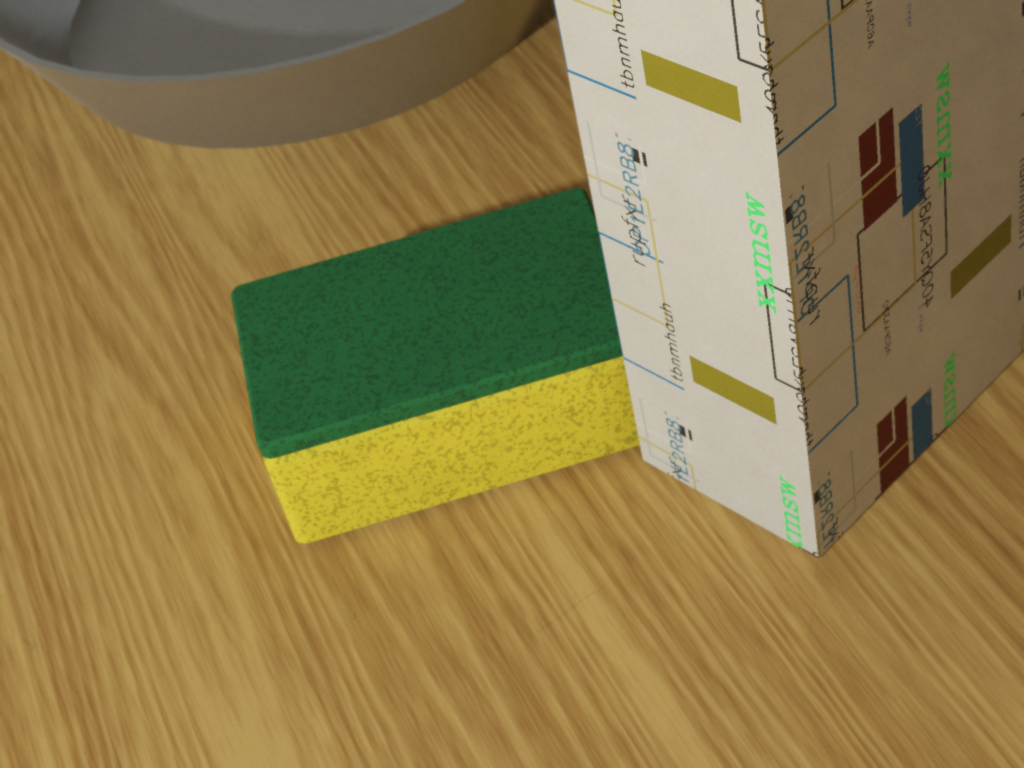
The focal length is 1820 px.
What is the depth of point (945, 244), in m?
0.426
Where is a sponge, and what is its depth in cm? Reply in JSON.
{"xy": [435, 365], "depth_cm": 46.1}
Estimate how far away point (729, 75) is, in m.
0.355
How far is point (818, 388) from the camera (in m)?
0.410
